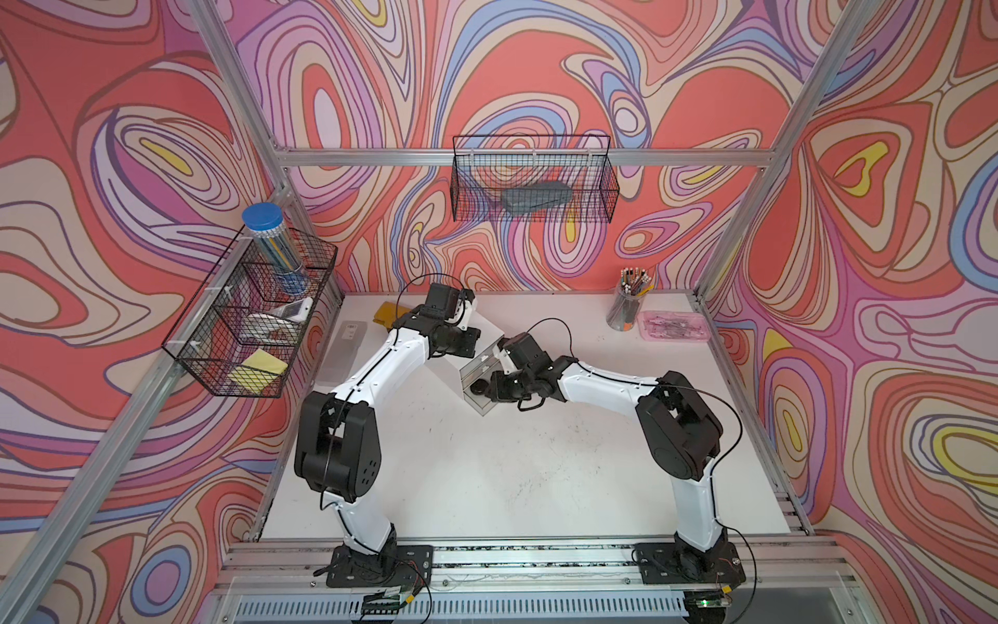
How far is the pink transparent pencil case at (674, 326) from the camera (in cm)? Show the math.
Edges: (637, 326), (710, 326)
Real size ≈ 21.7 cm
Apparent size = 710 − 637 = 73 px
Focal length ≈ 380 px
Distance = focal length × real size / apparent size = 380 × 21.7 / 73 = 113.0 cm
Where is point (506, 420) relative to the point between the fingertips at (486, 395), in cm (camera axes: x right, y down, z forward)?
4.7, 6.9, 3.4
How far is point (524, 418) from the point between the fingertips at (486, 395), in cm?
11.8
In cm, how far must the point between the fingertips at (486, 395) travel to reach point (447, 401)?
12.2
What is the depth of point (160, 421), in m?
0.631
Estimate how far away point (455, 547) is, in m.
0.783
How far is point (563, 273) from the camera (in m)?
1.217
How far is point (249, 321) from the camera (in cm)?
71.2
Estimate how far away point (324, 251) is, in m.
0.869
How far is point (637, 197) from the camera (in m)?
1.019
